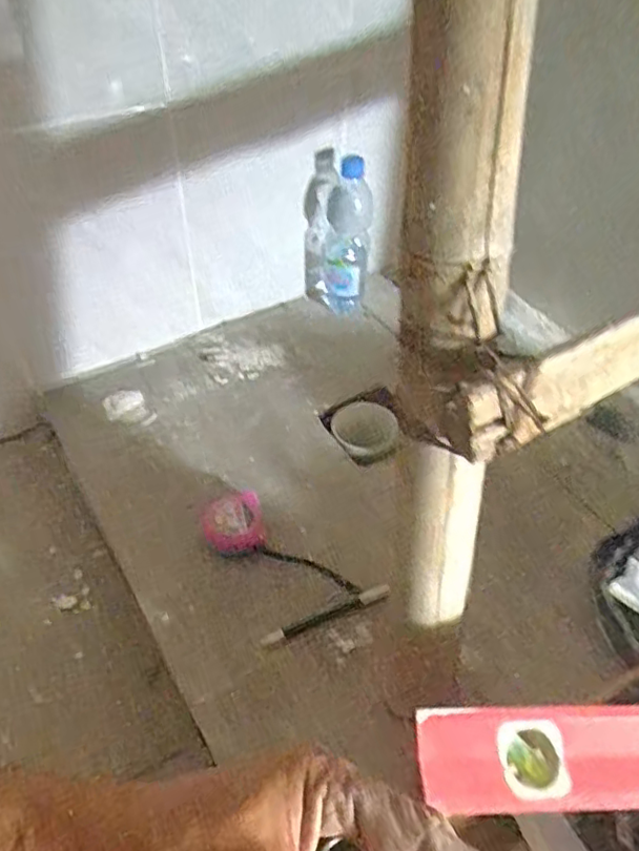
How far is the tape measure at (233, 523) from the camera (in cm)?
69.4
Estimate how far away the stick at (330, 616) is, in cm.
64.4
